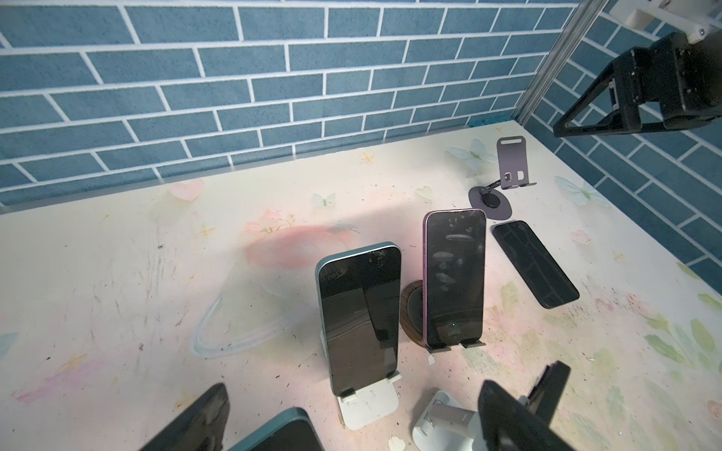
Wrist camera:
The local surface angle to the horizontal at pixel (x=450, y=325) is 46 degrees.
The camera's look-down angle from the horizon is 51 degrees.
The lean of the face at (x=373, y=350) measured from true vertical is 30 degrees.
